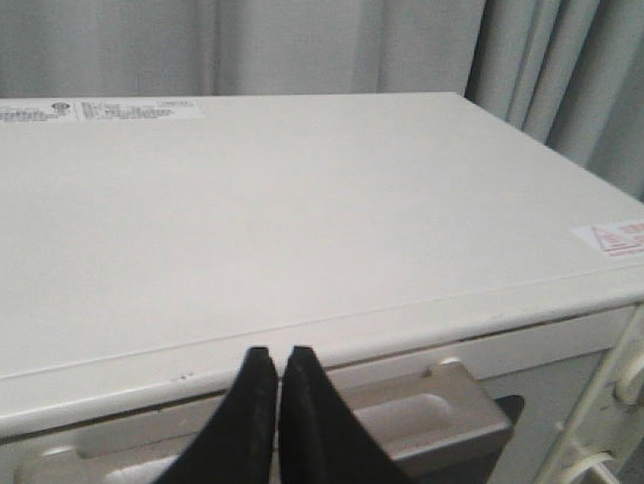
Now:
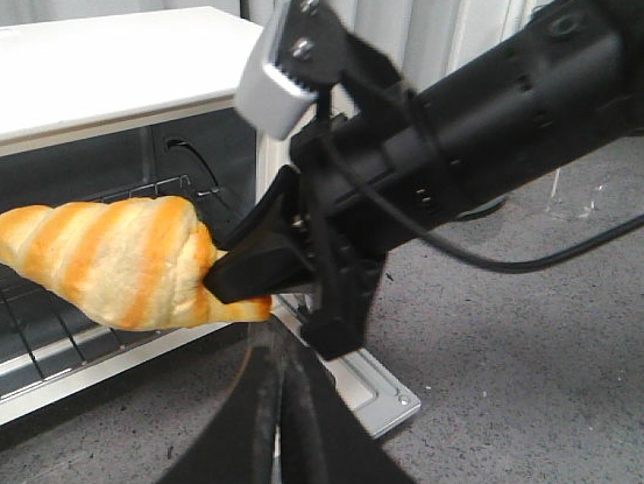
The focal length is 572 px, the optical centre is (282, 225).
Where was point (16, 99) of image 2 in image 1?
[186, 284]
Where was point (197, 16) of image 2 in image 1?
[444, 115]
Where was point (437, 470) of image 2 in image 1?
out of view
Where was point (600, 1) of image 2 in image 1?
moved
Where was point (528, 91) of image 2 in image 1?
out of view
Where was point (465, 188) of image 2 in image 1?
moved
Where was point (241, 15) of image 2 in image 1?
[466, 90]
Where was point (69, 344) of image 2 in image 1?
out of view
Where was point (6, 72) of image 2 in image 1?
[177, 204]
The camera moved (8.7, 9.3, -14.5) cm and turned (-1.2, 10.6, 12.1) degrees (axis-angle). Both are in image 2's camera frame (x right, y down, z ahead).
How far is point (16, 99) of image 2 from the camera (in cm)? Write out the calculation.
Same point in image 1: (186, 284)
Lens distortion: small
Corrected for the turn = (186, 284) rotated by (1.2, -10.6, -12.1) degrees = (88, 306)
Disparity in y = 306 - 99 = 207 px
Pixels from centre = 306 - 225 = 81 px
Depth = (focal length * move down - pixels from centre * move ahead) / disparity = (572 * 9.3 - 81 * (-14.5)) / 207 = (5319.6 - (-1174.5)) / 207 = 6494.1 / 207 = 31.4 cm
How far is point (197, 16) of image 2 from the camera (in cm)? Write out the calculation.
Same point in image 1: (444, 115)
Lens distortion: small
Corrected for the turn = (444, 115) rotated by (1.2, -10.6, -12.1) degrees = (309, 86)
Disparity in x = 309 - 197 = 112 px
Pixels from centre = 309 - 282 = 27 px
Depth = (focal length * move right - pixels from centre * move ahead) / disparity = (572 * 8.7 - 27 * (-14.5)) / 112 = (4976.4 - (-391.5)) / 112 = 5367.9 / 112 = 47.9 cm
